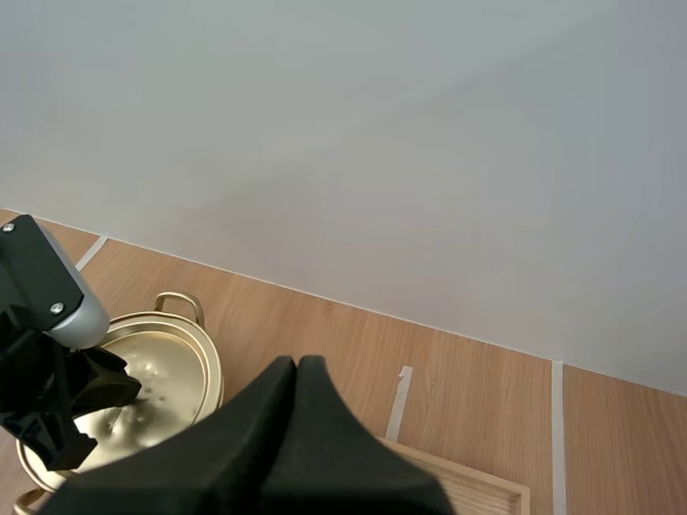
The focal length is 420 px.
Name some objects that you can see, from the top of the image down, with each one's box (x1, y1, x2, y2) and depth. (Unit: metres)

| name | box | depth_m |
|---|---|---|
| gold metal pot | [15, 292, 223, 515] | 0.393 |
| wooden tray | [380, 439, 530, 515] | 0.383 |

